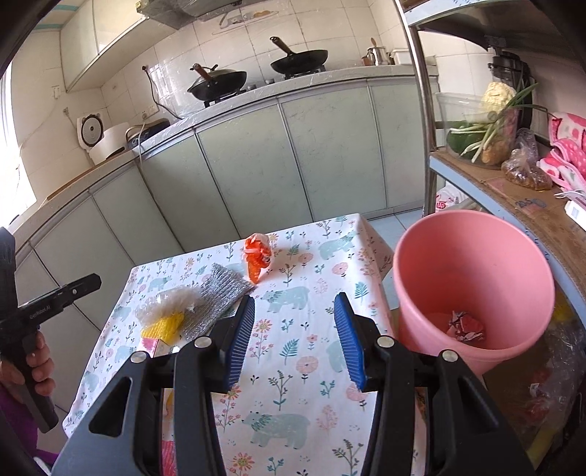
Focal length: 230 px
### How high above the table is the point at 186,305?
Approximately 0.027m

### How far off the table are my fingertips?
Approximately 0.116m

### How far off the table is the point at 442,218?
Approximately 0.035m

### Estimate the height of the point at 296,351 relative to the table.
Approximately 0.000m

